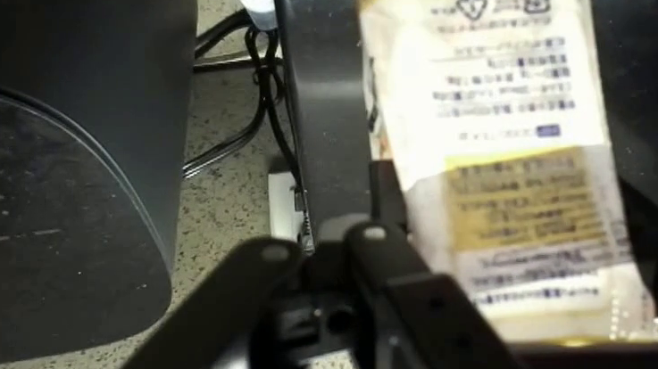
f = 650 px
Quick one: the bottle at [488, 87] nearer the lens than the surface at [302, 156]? Yes
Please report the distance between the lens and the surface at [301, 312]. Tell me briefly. Roughly 11.7 centimeters.
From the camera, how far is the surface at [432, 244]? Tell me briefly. I'd say 13.5 centimeters.
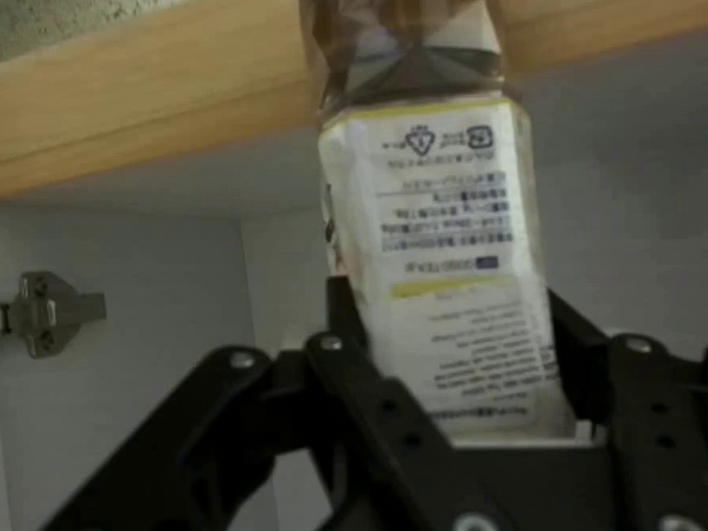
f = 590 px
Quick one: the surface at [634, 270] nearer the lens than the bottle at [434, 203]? No
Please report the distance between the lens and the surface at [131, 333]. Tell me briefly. Roughly 40.0 centimeters.
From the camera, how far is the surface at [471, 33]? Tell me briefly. I'd say 14.6 centimeters.
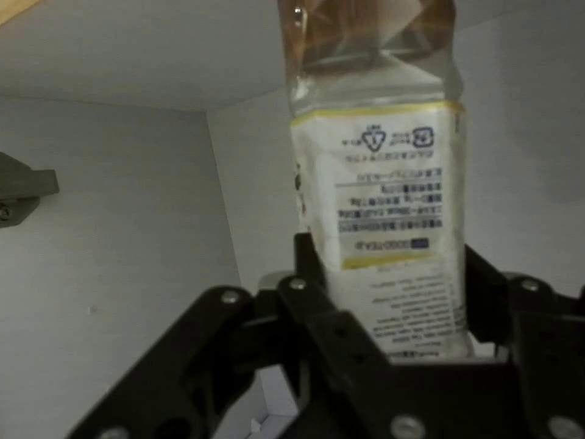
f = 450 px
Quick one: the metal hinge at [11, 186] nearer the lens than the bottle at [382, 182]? No
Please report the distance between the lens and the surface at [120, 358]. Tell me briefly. Roughly 35.9 centimeters.
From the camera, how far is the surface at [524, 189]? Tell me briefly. I'd say 36.1 centimeters.
